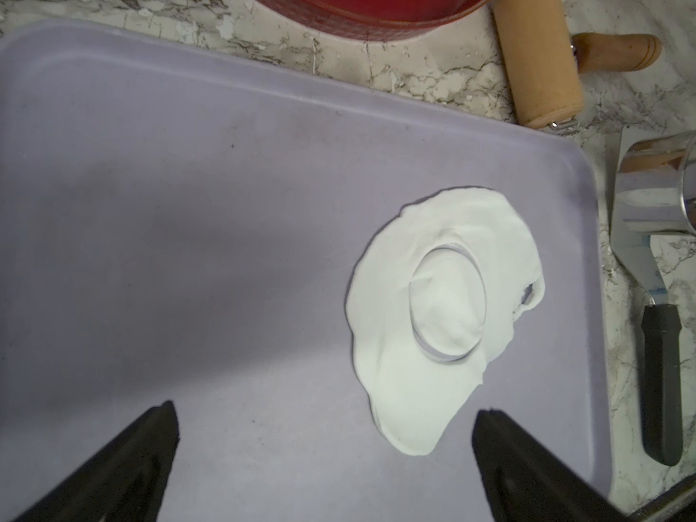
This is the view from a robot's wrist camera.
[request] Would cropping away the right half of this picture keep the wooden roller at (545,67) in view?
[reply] no
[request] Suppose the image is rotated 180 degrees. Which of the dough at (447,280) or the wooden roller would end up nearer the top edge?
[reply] the dough
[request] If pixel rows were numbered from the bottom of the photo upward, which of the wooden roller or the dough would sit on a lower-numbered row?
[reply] the dough
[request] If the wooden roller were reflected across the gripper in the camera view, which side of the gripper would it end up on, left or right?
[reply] left
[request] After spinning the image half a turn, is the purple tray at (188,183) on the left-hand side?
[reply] no
